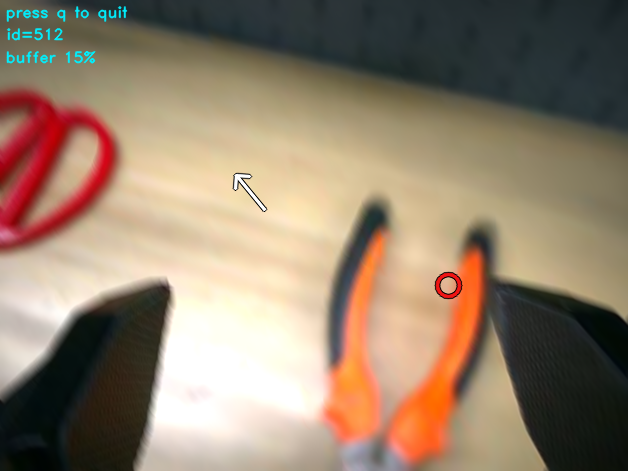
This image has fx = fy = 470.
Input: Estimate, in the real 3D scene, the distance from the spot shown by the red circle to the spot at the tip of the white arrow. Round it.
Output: ~5 inches
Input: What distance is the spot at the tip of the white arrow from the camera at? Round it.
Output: ~9 inches
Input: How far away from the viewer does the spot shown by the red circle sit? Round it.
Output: ~8 inches
